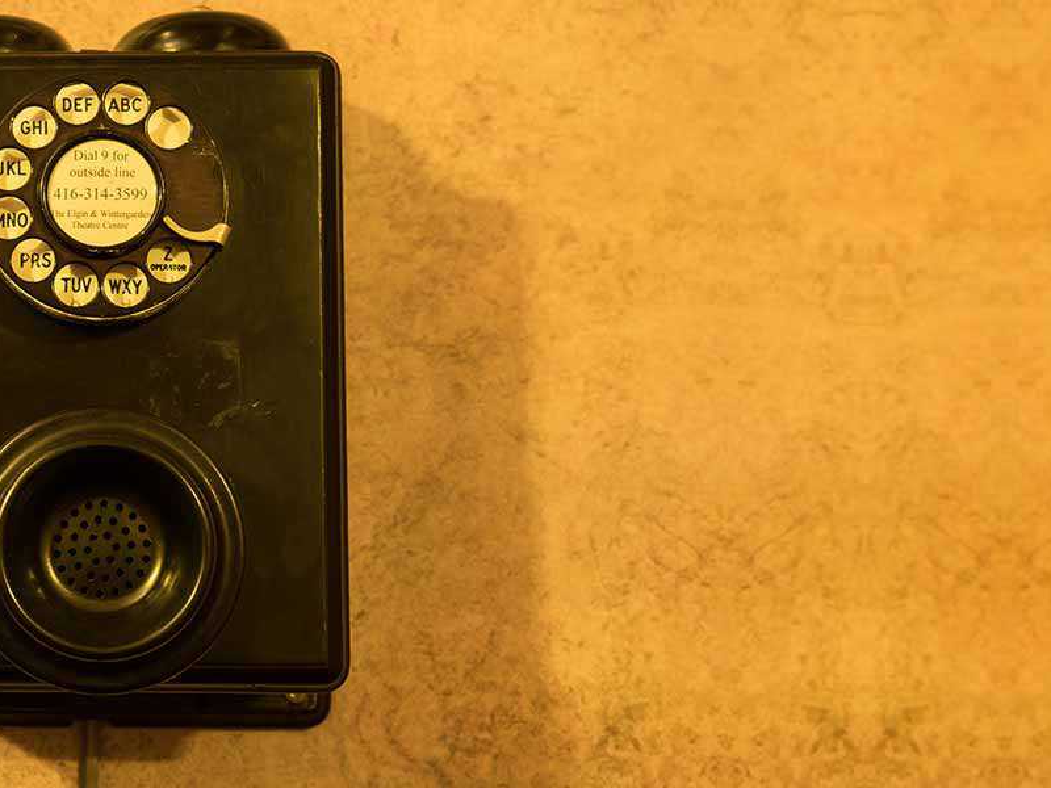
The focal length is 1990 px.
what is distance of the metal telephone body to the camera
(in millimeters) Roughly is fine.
651 millimetres
